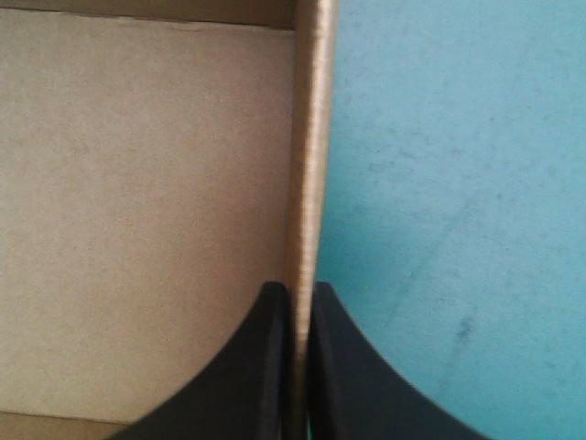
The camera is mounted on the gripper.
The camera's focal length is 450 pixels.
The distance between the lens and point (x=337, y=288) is 0.186 m.
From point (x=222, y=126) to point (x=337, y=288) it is 0.080 m.
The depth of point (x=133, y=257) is 0.187 m.
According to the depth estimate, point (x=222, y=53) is 0.171 m from the camera.
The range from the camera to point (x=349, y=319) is 0.099 m.
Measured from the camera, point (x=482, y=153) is 0.179 m away.
